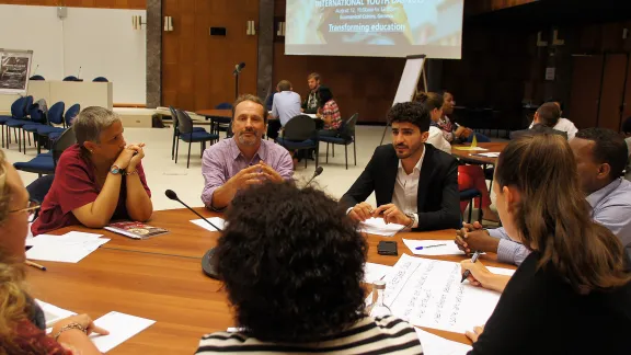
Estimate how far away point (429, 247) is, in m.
2.244
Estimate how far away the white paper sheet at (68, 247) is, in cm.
209.2
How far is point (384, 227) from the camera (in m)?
2.514
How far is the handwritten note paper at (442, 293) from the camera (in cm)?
171.5
